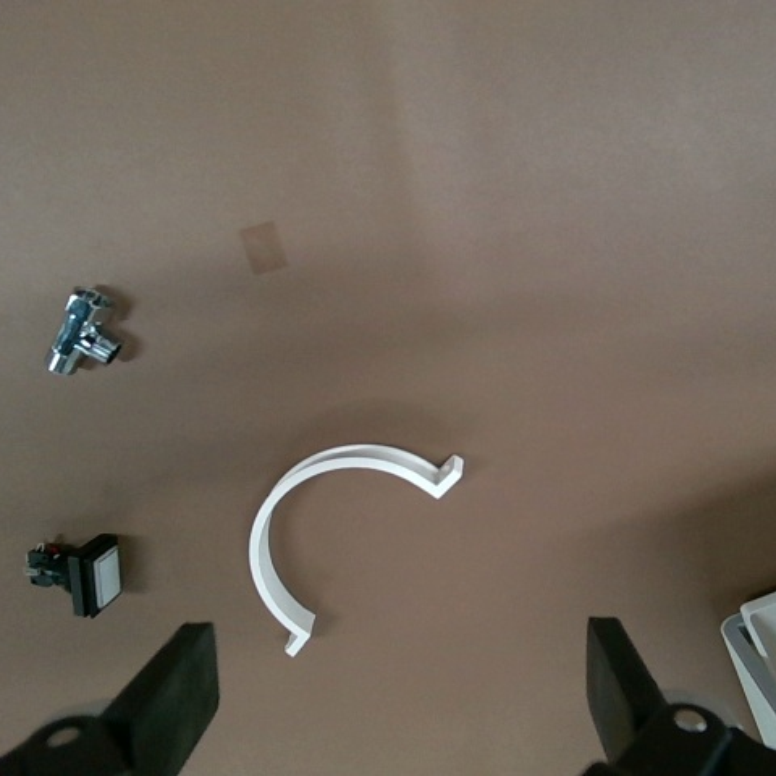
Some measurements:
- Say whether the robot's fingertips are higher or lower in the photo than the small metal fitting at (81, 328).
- Lower.
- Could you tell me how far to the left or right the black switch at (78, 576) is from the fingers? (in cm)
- Left: 24.8cm.
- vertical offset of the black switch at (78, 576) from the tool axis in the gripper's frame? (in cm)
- Down: 8.9cm.
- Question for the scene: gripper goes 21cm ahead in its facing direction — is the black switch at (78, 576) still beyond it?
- Yes.
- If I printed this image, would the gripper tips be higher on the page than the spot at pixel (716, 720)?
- Yes.
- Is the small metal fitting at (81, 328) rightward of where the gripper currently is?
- No.
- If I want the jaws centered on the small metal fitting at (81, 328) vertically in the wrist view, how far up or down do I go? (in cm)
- Up: 8.4cm.
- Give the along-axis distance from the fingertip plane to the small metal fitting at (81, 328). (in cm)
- 24.5cm.
